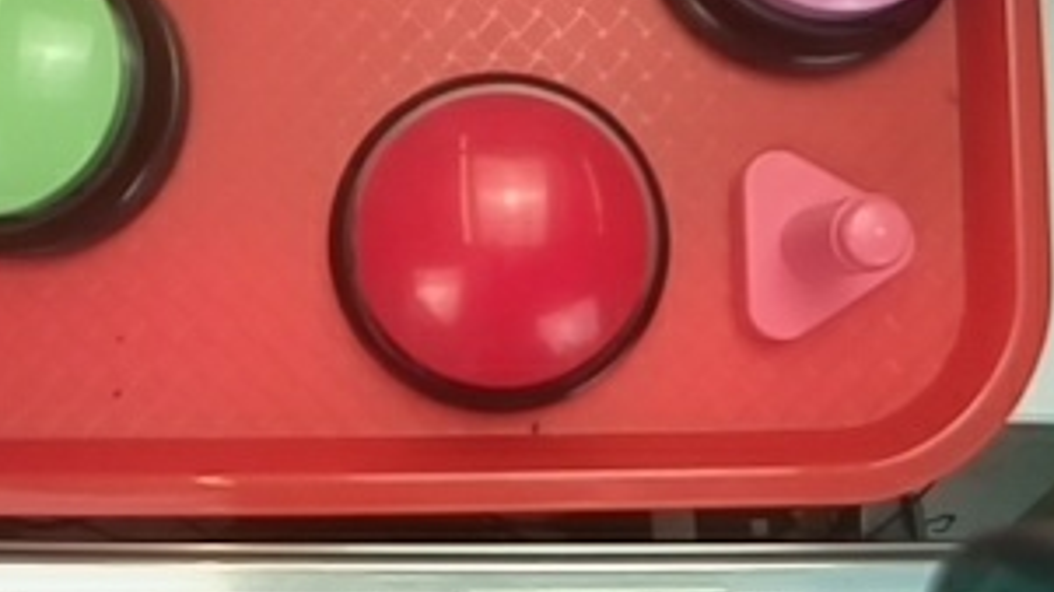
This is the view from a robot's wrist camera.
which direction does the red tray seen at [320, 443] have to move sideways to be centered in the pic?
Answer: Right.
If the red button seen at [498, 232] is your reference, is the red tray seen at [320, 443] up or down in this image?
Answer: Down.
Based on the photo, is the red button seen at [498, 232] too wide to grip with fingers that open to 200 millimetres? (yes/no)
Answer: No.
